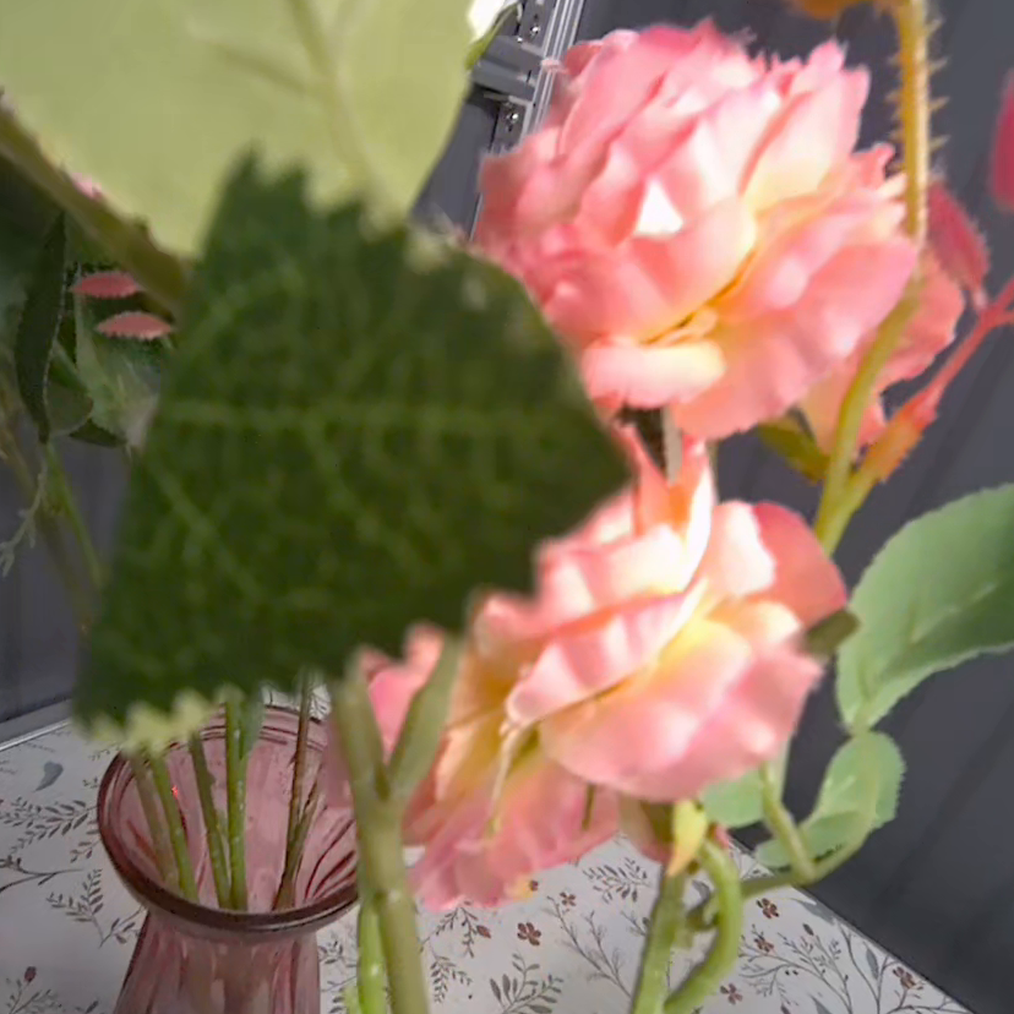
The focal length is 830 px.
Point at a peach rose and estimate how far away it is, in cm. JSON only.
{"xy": [694, 223], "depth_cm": 10.1}
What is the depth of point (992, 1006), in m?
0.621
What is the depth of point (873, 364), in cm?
11.0
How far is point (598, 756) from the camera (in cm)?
9.6
